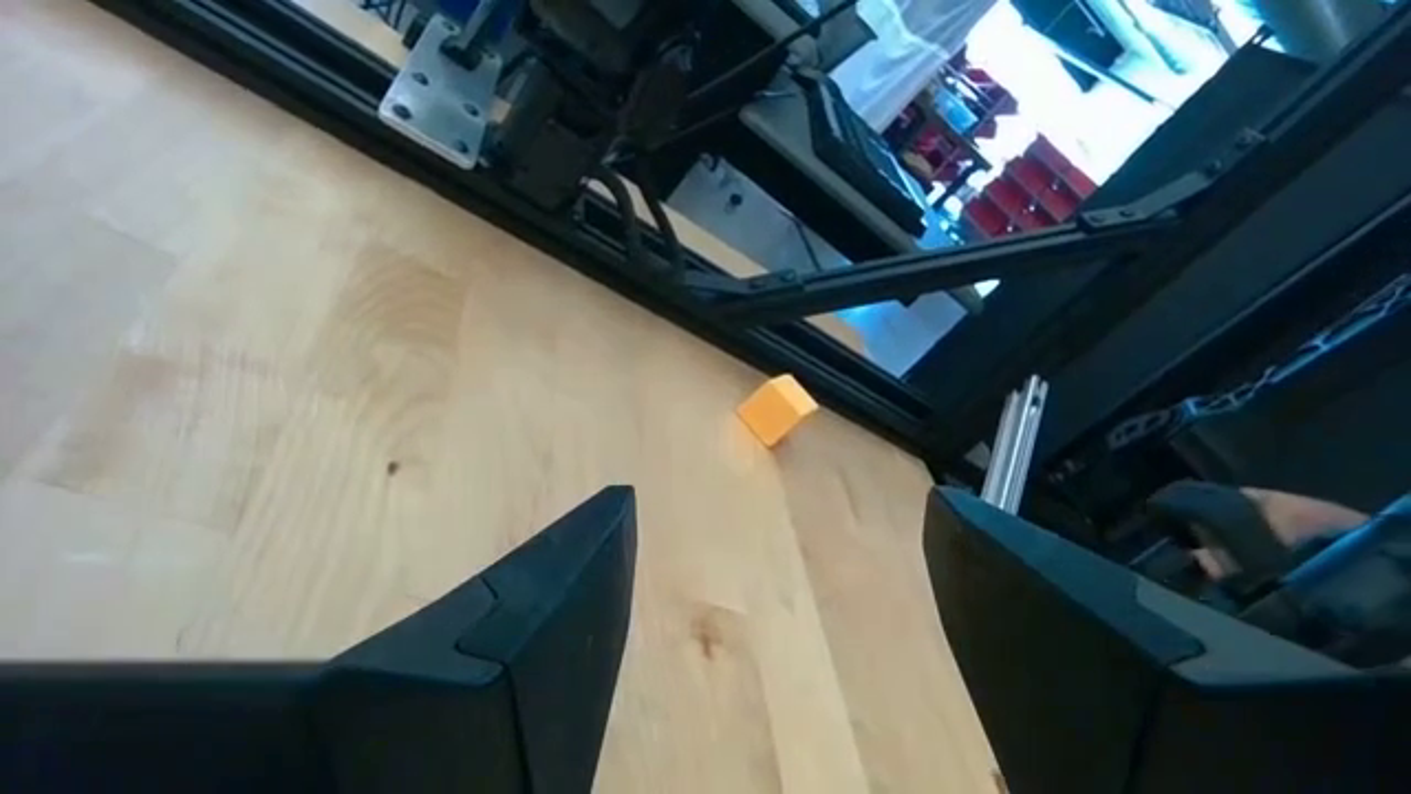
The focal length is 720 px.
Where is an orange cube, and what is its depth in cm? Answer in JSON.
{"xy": [774, 413], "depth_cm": 40.8}
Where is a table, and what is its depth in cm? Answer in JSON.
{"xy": [263, 398], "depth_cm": 22.2}
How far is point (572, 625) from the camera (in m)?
0.076
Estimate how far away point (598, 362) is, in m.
0.360
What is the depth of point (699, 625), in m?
0.280
